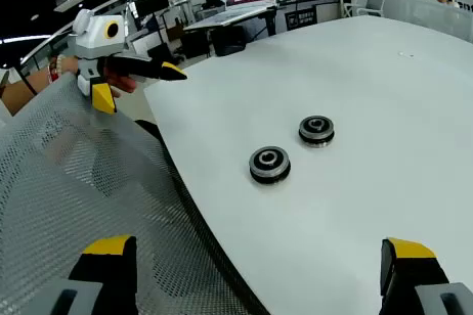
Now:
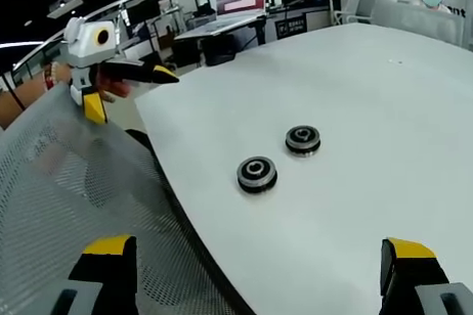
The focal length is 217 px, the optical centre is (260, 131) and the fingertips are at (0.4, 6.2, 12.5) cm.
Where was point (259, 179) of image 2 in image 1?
[272, 169]
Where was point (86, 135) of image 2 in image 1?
[94, 125]
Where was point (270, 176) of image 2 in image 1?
[283, 166]
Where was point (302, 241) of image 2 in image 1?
[314, 234]
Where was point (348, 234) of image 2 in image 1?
[358, 228]
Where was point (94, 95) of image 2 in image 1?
[103, 85]
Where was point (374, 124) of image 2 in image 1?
[386, 116]
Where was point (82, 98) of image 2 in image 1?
[90, 88]
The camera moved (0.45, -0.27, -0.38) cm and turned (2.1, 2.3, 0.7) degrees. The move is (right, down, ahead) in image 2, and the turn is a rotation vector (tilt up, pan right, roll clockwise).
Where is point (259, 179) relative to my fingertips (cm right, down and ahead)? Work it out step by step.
Same point in image 1: (272, 169)
Lens distortion: small
Without the rotation = (272, 169) rotated by (-2.1, -2.3, -0.7) degrees = (264, 177)
Shift in x = 264 - 259 = 5 px, too small to triangulate
Estimated depth ≈ 21.8 cm
Right of the camera = (x - centre x) · depth / focal length = (259 - 260) · 21.8 / 217 = -0.1 cm
Down from the camera = (y - centre y) · depth / focal length = (179 - 131) · 21.8 / 217 = 4.8 cm
From the fingertips = (right, down, depth) - fingertips = (-0.1, 4.8, 21.8) - (0.4, 6.2, 12.5) = (-0.5, -1.4, 9.3) cm
Between the fingers? no
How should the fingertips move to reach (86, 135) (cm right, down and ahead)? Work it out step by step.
Same point in image 1: (94, 125)
Lens distortion: too large to triangulate
Estimated depth ≈ 22.3 cm
Right of the camera ≈ -23.4 cm
Down from the camera ≈ 0.5 cm
From the fingertips = (right, down, depth) - fingertips = (-23.4, 0.5, 22.3) - (0.4, 6.2, 12.5) = (-23.8, -5.7, 9.8) cm
Between the fingers? no
